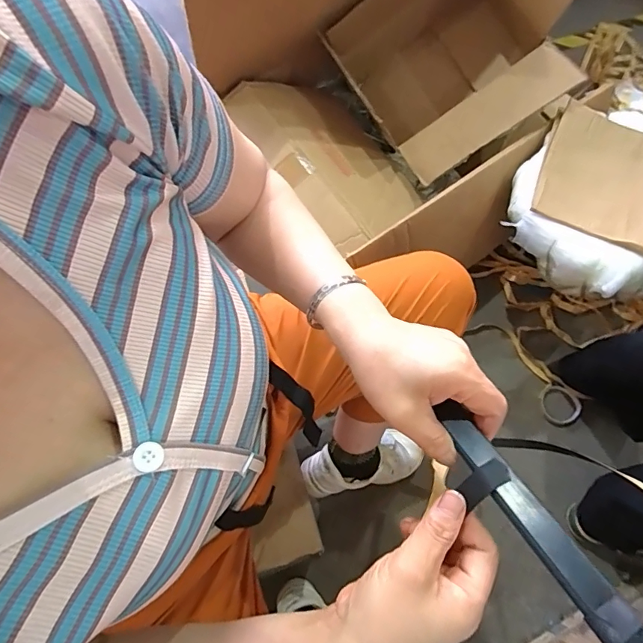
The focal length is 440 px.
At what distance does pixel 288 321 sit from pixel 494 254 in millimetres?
671

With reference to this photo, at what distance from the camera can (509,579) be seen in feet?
2.748

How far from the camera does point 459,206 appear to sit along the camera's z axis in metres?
0.769

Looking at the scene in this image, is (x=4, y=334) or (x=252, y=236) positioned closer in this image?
(x=4, y=334)

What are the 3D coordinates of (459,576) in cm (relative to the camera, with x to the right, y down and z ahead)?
(8.4, 15.3, 26.2)

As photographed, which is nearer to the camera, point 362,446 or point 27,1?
point 27,1

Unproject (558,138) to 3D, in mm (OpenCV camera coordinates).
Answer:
(432, -335, 789)

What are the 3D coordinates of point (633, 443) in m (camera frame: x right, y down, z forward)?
(0.641, 0.250, 0.884)

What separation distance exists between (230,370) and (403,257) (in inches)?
16.17

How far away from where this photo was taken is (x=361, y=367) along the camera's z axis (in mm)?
284

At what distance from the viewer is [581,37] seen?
1331mm

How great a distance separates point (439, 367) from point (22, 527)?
22.3 cm

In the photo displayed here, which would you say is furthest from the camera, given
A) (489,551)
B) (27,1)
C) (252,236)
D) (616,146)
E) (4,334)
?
(616,146)

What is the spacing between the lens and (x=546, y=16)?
797mm

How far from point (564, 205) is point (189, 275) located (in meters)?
0.715

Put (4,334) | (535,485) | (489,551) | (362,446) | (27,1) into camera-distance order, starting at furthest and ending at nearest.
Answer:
(535,485) → (362,446) → (489,551) → (4,334) → (27,1)

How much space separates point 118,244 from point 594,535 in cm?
93.4

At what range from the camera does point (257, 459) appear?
0.395 metres

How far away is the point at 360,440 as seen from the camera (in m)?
0.698

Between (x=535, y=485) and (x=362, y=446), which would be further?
(x=535, y=485)

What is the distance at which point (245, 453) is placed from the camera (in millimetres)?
272

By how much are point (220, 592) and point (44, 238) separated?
0.389 m

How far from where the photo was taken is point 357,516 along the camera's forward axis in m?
0.839
